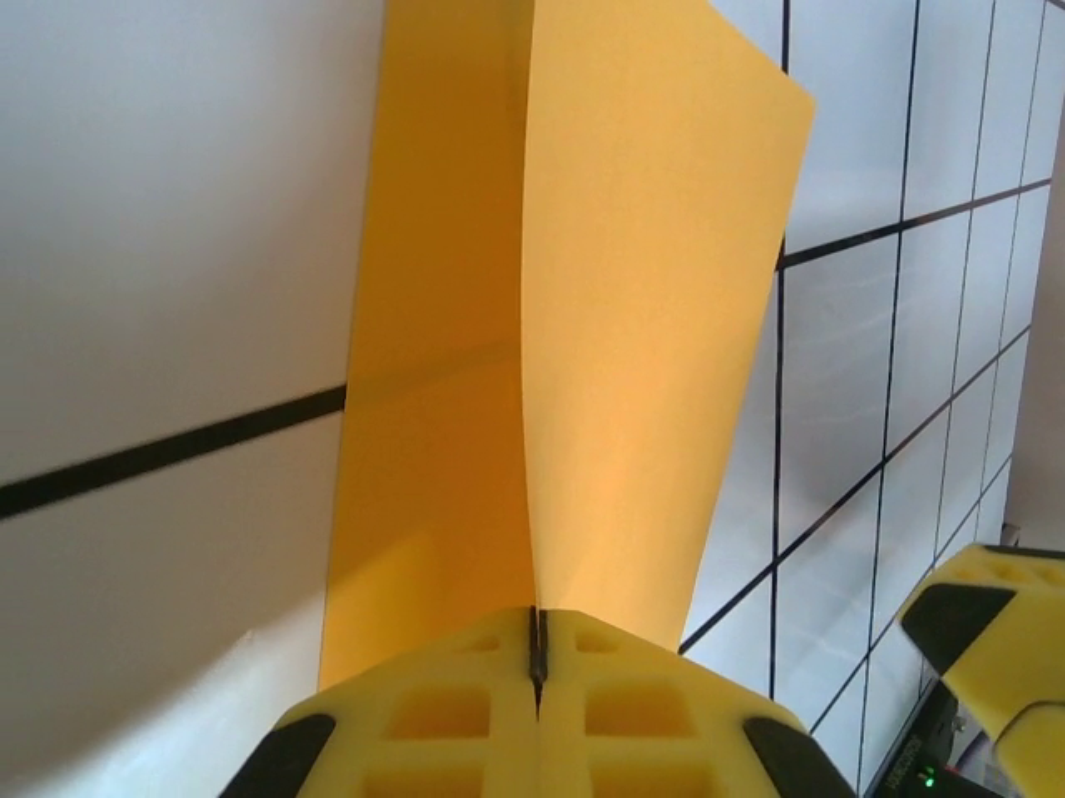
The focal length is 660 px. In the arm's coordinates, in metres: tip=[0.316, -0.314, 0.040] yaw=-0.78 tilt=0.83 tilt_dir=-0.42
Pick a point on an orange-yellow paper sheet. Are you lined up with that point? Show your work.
Orange-yellow paper sheet: pixel (586, 158)
Where the gripper would land, going straight down: (413, 576)
Gap right in the image ≈ 0.040 m
Gap up in the image ≈ 0.073 m
Image right, in the arm's axes = (cos(yaw), sin(yaw)) = (cos(-0.78), sin(-0.78)) = (0.711, -0.703)
Image up, in the arm's axes = (-sin(yaw), cos(yaw)) = (0.703, 0.711)
Move = gap right × image right + gap up × image up = 0.040 × (0.711, -0.703) + 0.073 × (0.703, 0.711) = (0.080, 0.024) m
Goal = tip + move = (0.316, -0.314) + (0.080, 0.024) = (0.396, -0.290) m
Length of the move = √(0.080² + 0.024²) = 0.084 m
Lined up (within 0.02 m)? 0.084 ≥ 0.02, so no
